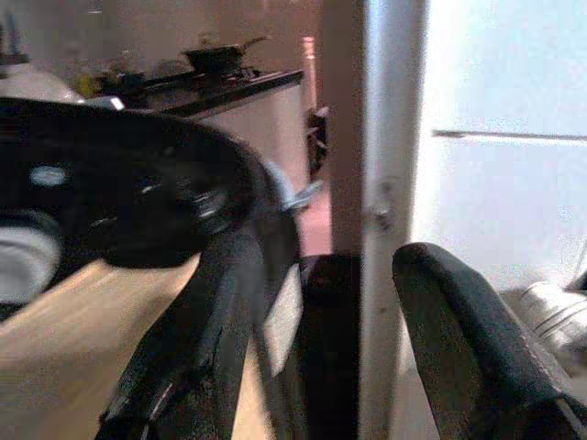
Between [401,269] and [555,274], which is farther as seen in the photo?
[555,274]

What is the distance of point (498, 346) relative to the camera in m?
0.06

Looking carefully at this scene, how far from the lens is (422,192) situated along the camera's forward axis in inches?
13.28

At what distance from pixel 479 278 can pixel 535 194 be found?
0.28m

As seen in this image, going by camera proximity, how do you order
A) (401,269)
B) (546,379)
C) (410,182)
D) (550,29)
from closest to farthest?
(546,379)
(401,269)
(550,29)
(410,182)

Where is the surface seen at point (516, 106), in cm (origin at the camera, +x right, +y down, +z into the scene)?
(16.6, -8.5, 28.0)

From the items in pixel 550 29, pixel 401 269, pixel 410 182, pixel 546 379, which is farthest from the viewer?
pixel 410 182

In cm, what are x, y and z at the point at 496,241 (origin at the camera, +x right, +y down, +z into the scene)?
(18.2, 2.1, 34.0)

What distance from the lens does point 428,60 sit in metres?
0.28

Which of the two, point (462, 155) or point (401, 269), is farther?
point (462, 155)

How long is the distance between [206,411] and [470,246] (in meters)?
0.34

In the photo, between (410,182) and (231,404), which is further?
(410,182)

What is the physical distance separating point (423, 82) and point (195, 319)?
10.97 inches

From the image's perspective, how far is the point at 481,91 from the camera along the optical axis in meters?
0.28

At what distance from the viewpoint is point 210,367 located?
61 mm

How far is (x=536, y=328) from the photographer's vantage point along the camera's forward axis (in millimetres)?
289

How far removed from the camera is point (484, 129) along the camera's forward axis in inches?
11.67

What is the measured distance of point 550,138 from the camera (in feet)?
0.93

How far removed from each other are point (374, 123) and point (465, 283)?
260 mm

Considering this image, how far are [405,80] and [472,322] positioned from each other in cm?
26.3

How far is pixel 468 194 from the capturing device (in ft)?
1.08

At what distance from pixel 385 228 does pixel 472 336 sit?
0.31m

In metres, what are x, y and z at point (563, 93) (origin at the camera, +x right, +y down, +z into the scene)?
(0.190, -0.089, 0.265)
